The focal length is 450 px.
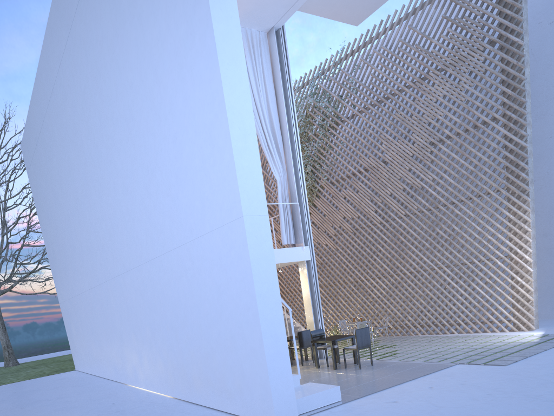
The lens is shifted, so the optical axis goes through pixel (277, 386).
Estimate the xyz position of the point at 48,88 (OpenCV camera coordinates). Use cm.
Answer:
(-298, -390, 582)

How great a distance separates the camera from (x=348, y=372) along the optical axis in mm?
4506

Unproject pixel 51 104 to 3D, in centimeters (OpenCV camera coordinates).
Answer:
(-299, -374, 590)

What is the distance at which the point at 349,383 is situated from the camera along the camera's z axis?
159 inches

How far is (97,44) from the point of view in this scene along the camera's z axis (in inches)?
161

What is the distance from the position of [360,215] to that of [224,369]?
14.4ft

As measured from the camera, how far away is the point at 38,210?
8520 mm

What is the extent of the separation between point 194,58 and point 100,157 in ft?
7.98

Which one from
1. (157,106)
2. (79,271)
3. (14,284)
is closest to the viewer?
(157,106)

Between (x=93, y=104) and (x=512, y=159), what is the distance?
15.1 feet

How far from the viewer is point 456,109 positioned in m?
5.35

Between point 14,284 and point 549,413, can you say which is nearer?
point 549,413

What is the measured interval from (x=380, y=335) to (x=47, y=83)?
5728 millimetres

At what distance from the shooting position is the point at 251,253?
112 inches

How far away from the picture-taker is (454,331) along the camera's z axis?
6070 mm

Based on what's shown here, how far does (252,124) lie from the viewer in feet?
9.06

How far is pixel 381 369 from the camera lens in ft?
14.5

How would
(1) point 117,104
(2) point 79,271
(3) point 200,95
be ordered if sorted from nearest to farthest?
(3) point 200,95
(1) point 117,104
(2) point 79,271

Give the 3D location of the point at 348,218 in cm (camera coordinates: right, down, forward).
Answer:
(111, -262, 692)

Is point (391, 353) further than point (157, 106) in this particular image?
Yes

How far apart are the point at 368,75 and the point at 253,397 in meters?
5.47

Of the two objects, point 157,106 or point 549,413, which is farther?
point 157,106

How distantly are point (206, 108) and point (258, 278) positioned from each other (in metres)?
1.12
